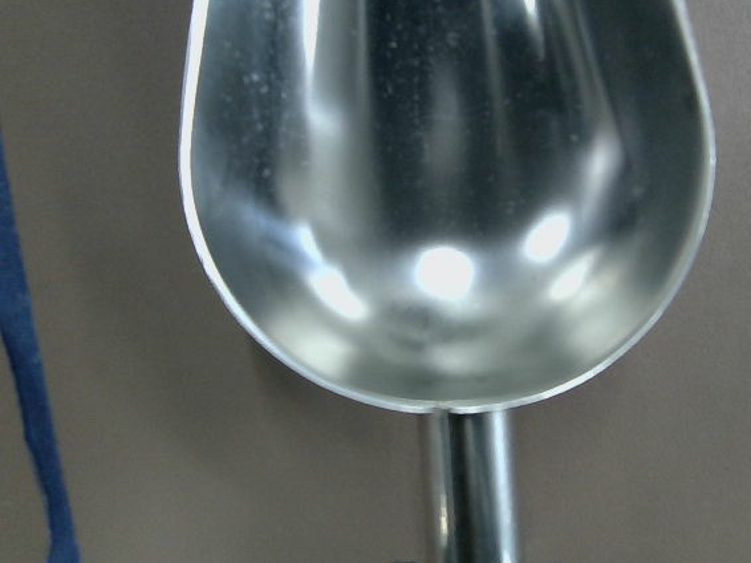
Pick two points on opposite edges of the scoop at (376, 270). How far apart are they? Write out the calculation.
Physical size: about 9.2 cm
Edges: (206, 270), (686, 270)
Size in pixels = 686 - 206 = 480 px
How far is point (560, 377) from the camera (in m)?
0.119
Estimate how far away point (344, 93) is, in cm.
13.7
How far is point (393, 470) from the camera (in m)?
0.164
